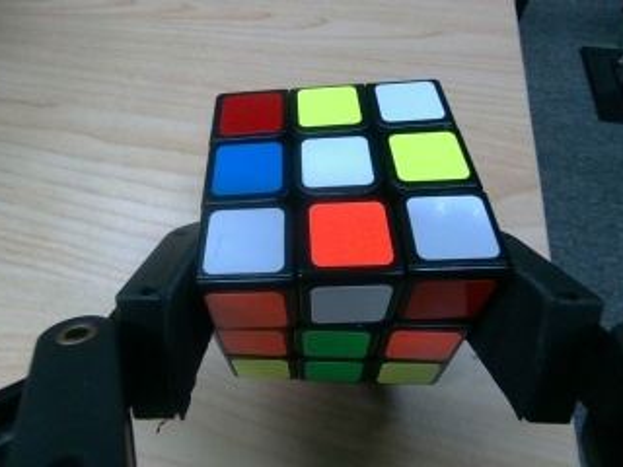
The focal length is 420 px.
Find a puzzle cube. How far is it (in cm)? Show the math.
Pixel: (339, 234)
Edges: (201, 231), (497, 231)
Size in pixels = 497 − 201 = 296 px
Actual size ≈ 5.3 cm
Depth = focal length × actual size / size in pixels = 420 × 5.3 / 296 = 7.5 cm
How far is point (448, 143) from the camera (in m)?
0.085
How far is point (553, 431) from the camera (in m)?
0.125
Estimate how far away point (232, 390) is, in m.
0.133
